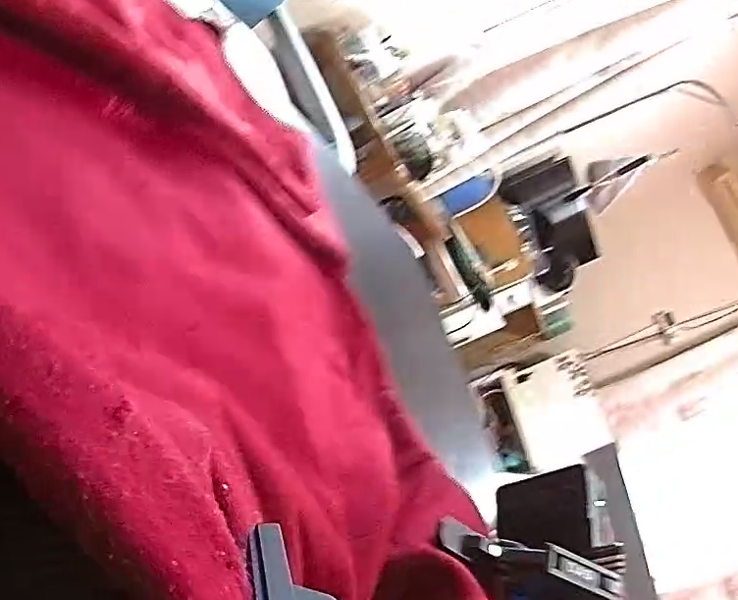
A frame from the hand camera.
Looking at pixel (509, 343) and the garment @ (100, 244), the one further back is pixel (509, 343).
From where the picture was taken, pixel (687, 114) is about 2.53 meters away.
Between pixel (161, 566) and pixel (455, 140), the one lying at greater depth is pixel (455, 140).
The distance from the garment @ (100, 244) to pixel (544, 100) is 1.91 meters.
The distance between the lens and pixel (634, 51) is 1.74 meters.
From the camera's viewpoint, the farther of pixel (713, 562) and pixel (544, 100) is pixel (713, 562).
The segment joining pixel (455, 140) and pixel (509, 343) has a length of 1.57 meters.
